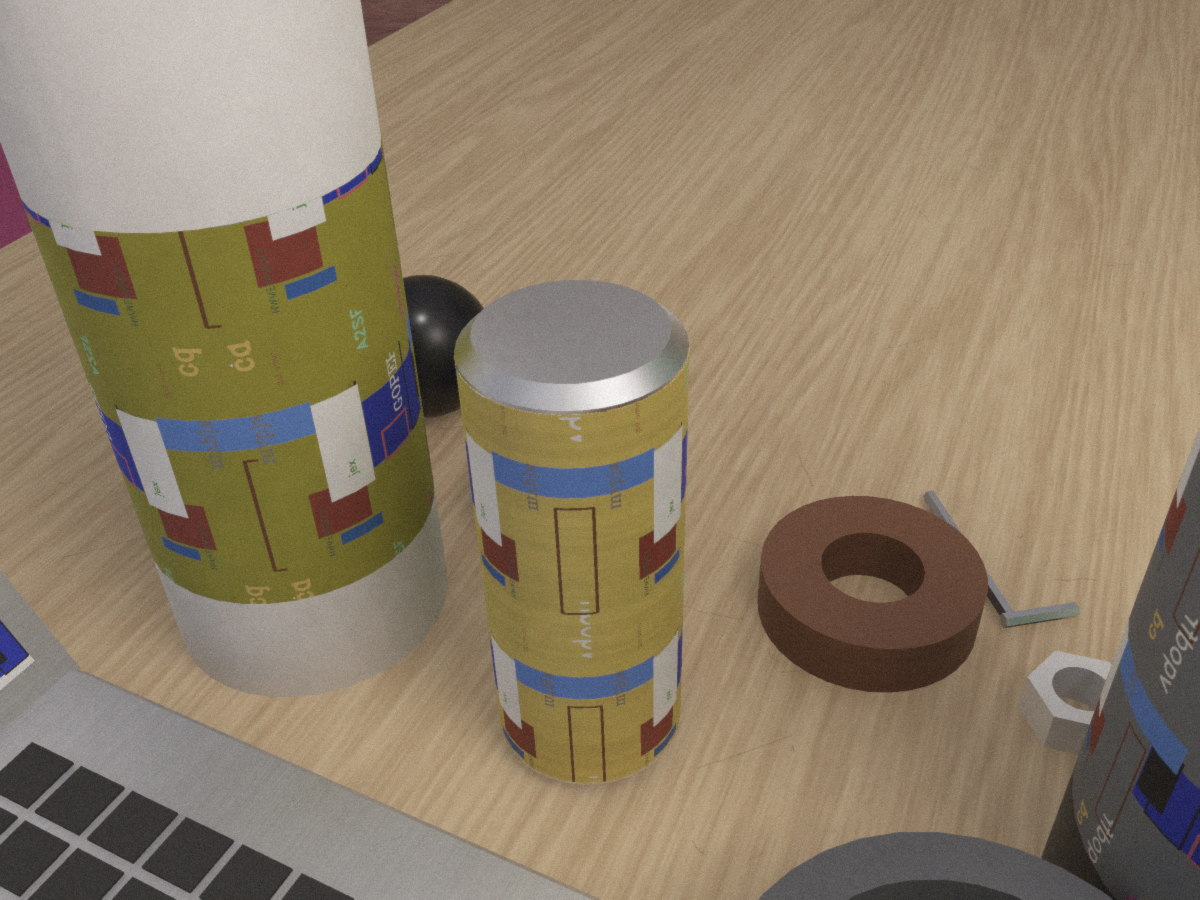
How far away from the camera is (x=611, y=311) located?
254mm

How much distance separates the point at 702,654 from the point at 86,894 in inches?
7.13

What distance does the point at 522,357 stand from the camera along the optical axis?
24.0 cm

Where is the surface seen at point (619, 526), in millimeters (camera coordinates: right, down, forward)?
(4, 17, 252)

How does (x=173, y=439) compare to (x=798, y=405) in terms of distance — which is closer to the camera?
(x=173, y=439)

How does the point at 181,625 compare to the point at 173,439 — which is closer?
the point at 173,439

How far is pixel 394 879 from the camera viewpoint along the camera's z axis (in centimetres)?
27.6

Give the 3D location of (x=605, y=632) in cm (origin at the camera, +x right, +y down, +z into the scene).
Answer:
(0.1, 4.4, 27.1)

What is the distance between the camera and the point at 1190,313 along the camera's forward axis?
0.50 m

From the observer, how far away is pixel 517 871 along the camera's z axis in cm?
27.7

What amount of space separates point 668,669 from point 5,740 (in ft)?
0.62

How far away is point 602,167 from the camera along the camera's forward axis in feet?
2.14

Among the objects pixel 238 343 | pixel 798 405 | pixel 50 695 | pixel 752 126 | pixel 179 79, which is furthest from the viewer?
pixel 752 126

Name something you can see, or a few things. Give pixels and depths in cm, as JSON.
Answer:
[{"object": "can", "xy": [580, 520], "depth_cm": 24.8}, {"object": "hex key", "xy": [997, 596], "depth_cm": 35.9}]

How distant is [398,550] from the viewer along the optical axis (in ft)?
1.08

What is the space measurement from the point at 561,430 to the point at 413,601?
0.436ft

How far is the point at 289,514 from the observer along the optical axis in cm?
29.8

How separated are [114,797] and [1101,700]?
249 millimetres
